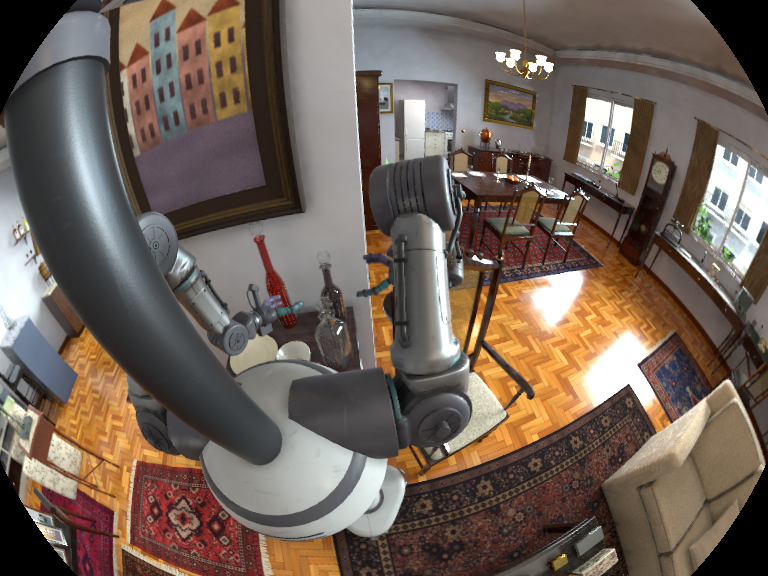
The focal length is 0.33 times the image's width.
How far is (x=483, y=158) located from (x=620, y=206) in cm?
260.2

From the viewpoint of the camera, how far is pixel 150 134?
428 millimetres

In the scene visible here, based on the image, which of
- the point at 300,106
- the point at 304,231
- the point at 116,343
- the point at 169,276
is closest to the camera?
the point at 116,343

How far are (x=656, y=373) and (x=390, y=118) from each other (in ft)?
17.160

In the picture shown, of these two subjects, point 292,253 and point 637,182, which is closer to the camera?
point 292,253

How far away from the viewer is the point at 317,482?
182mm

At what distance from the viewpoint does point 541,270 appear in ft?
8.624

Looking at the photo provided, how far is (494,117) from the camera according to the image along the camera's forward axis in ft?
12.793

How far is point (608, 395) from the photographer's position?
1368mm

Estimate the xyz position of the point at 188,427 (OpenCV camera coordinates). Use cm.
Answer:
(-22.2, 15.8, 19.6)

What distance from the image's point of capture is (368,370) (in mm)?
276

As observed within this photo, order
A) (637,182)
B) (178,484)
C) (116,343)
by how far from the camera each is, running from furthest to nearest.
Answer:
(637,182), (178,484), (116,343)

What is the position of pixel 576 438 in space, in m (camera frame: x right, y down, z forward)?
(1.343, 1.050, 1.186)

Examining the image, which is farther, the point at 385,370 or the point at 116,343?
the point at 385,370

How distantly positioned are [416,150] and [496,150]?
3102 millimetres

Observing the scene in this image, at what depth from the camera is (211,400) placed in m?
0.115

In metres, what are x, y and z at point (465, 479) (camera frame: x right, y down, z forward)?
(0.477, 1.122, 1.137)

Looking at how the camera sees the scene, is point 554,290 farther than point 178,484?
Yes

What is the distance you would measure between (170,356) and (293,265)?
83.2 cm

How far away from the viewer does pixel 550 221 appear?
8.686ft

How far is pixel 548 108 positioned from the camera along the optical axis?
3773 mm

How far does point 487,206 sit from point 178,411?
15.272 feet

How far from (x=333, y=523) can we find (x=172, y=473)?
6.499ft
